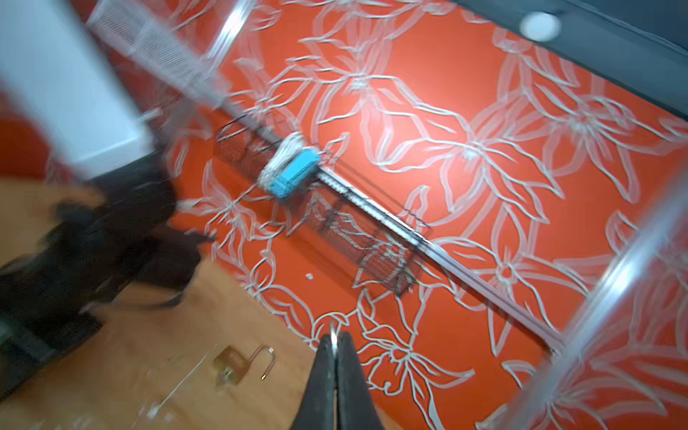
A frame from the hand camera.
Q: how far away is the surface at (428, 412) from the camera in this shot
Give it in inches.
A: 24.3 in
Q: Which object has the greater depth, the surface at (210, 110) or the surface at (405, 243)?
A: the surface at (210, 110)
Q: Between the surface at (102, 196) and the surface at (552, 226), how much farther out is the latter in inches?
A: 14.9 in
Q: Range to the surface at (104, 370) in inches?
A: 12.8 in
